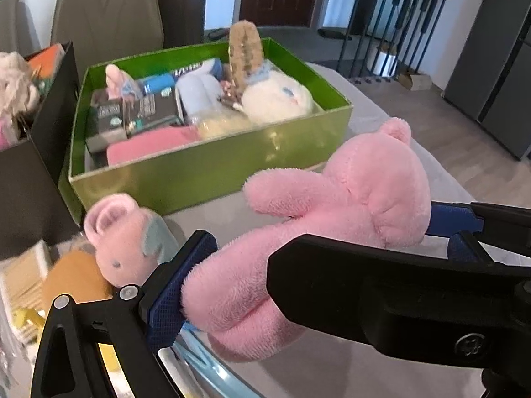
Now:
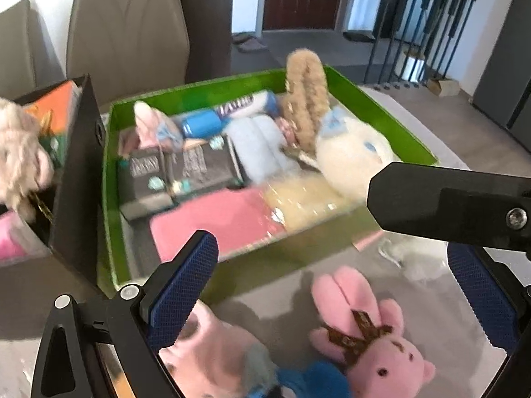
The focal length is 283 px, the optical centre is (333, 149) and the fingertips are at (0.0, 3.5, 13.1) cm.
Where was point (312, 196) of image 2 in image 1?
[233, 125]
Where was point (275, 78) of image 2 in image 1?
[223, 49]
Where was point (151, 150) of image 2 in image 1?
[116, 100]
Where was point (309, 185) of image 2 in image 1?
[233, 120]
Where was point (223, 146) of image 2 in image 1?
[171, 94]
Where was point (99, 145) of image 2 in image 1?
[74, 98]
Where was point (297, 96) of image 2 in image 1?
[236, 58]
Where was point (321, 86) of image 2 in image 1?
[257, 51]
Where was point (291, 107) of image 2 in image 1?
[231, 67]
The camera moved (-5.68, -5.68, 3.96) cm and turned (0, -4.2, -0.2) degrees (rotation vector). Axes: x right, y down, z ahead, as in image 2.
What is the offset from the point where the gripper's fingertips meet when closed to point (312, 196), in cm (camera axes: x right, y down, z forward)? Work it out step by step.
In image 1: (233, 125)
Lens distortion: small
Corrected for the turn = (233, 125) rotated by (0, 4.2, 0.2) degrees = (256, 125)
Shift in y = 125 - 196 = -71 px
Pixels from centre = 125 - 149 = -24 px
Depth = (focal length · move down - pixels from centre · move ahead) / shift = (283 · (-5.68) - (-24) · 3.96) / (-71) = (-1607.44 - (-95.04)) / (-71) = -1512.4 / (-71) = 21.3 cm
Right of the camera = (x - centre x) · depth / focal length = (312 - 333) · 21.3 / 283 = -1.6 cm
Down from the camera = (y - centre y) · depth / focal length = (196 - 149) · 21.3 / 283 = 3.5 cm
Offset = (right, down, depth) - fingertips = (-1.6, 3.5, 21.3) - (0.0, 3.5, 13.1) = (-1.6, 0.0, 8.2) cm
Between the fingers? no
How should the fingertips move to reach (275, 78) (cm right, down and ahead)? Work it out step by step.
In image 1: (223, 49)
Lens distortion: too large to triangulate
Depth by eye ≈ 32.6 cm
Right of the camera ≈ -6.9 cm
Down from the camera ≈ -8.4 cm
Offset = (right, down, depth) - fingertips = (-6.9, -8.4, 32.6) - (0.0, 3.5, 13.1) = (-6.9, -11.9, 19.5) cm
Between the fingers? no
